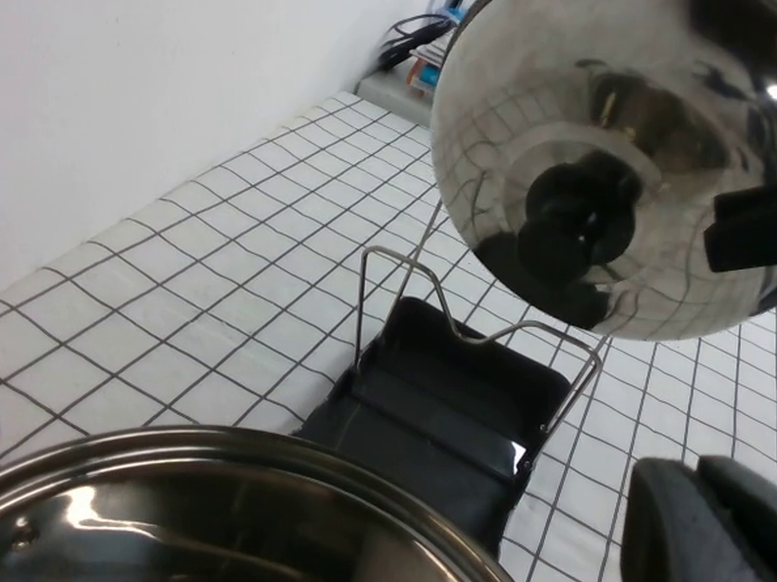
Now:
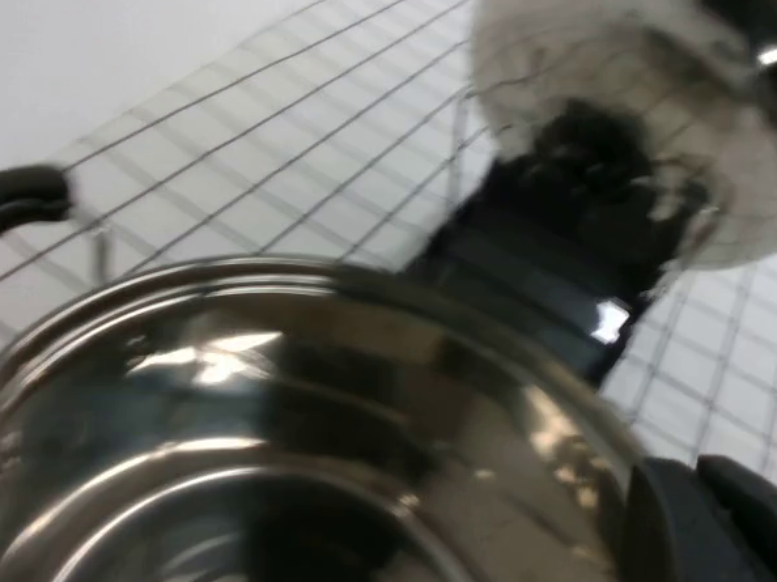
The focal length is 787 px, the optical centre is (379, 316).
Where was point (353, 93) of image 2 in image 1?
[269, 241]
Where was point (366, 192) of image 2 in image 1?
[279, 338]
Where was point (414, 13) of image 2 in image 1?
[329, 163]
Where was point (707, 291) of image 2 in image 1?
[606, 423]
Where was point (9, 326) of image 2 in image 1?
out of view
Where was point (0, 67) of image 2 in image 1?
out of view
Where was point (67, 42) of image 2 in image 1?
out of view
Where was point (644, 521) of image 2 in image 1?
on the gripper
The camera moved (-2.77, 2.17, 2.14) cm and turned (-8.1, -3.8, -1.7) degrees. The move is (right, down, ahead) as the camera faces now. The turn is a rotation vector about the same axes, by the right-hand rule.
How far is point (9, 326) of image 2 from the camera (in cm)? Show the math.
Same point in image 1: out of view, so can't triangulate
Depth ≈ 43.2 cm
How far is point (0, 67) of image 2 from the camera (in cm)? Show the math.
Same point in image 1: out of view, so can't triangulate
Depth ≈ 42.6 cm
